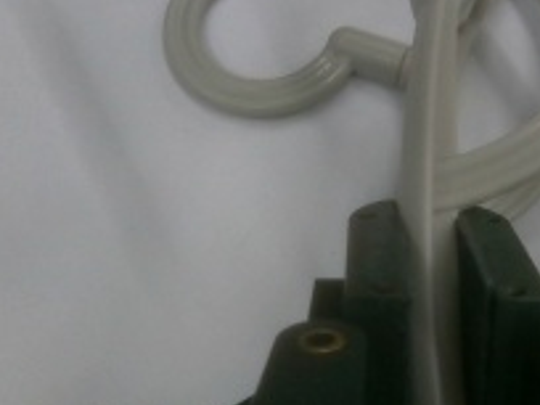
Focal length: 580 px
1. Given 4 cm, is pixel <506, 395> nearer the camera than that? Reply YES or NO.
NO
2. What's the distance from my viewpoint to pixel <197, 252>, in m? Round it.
0.17 m
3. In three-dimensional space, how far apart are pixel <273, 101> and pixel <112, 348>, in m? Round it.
0.08 m
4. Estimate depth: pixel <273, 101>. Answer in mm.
176 mm
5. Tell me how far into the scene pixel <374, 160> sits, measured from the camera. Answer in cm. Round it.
17 cm
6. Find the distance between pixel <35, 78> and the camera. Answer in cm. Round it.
19 cm
